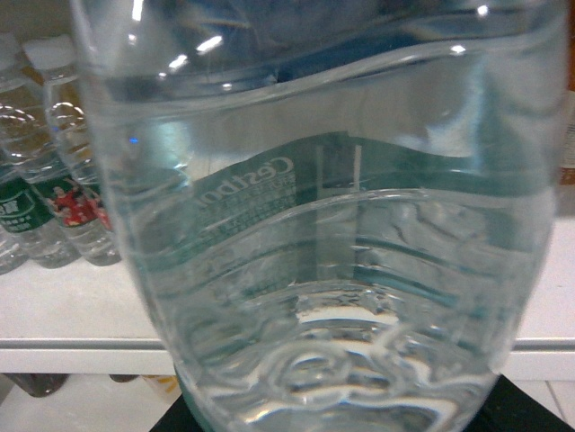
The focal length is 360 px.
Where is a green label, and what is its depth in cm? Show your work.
Location: (63, 193)
Endpoints: (51, 179), (83, 223)
Apparent size = √((83 − 51)² + (223 − 179)²) = 54 px
Actual size ≈ 5.2 cm
Distance from the camera = focal length × actual size ÷ apparent size = 360 × 5.2 ÷ 54 = 34.7 cm
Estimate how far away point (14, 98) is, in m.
0.297
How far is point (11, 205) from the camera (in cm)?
35.5
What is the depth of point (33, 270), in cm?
41.5
